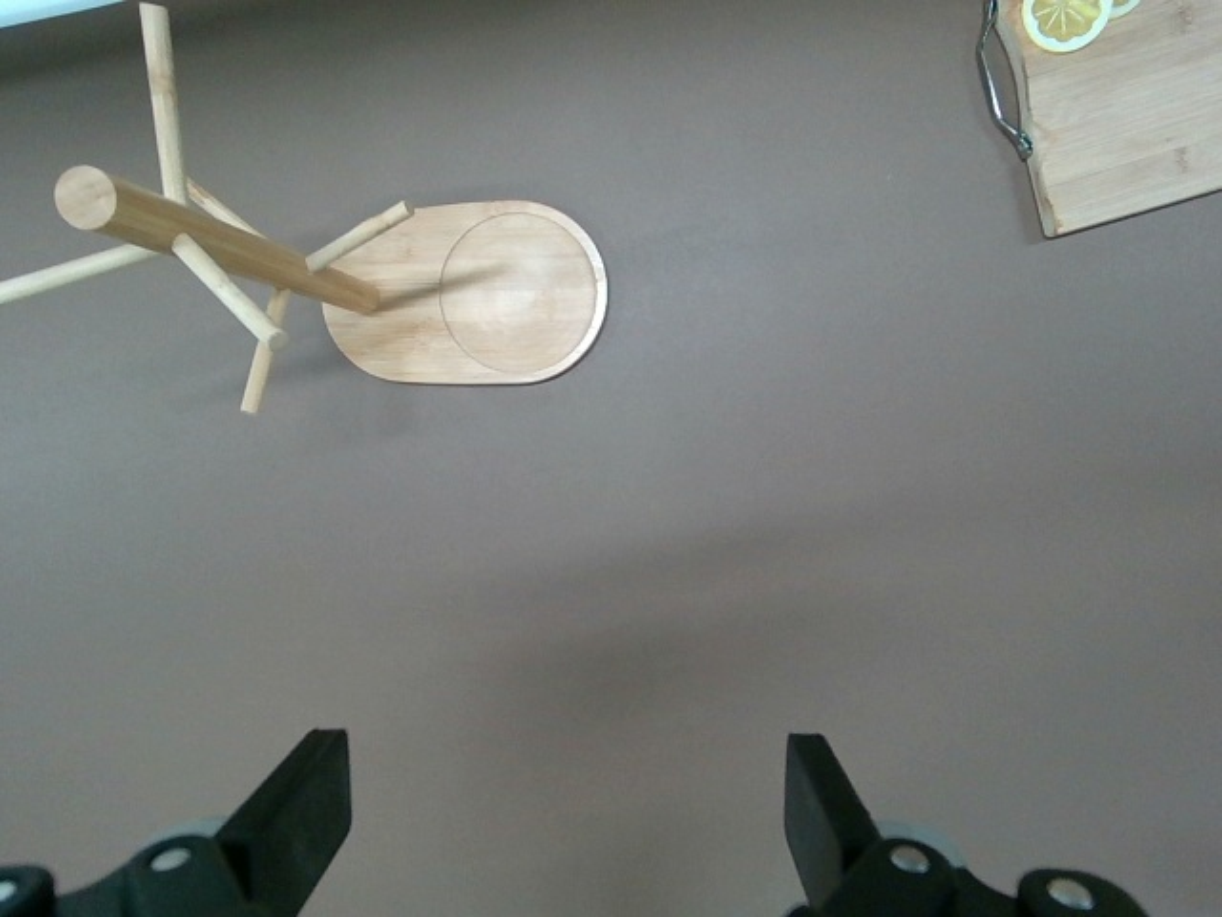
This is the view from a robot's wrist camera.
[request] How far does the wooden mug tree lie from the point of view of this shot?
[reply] 55.7cm
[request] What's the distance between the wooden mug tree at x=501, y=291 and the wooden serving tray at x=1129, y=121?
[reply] 46.3cm
